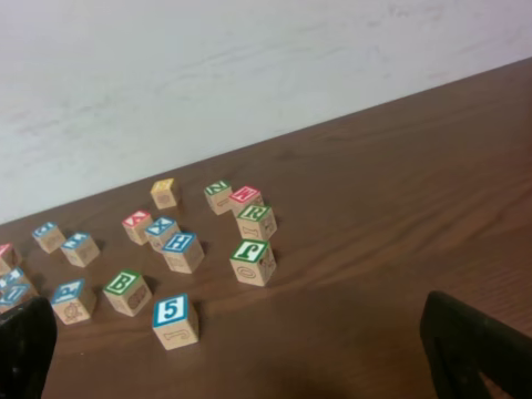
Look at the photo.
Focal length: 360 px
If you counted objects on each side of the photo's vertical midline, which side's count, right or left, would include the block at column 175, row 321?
left
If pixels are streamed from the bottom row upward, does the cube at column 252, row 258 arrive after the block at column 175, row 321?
yes
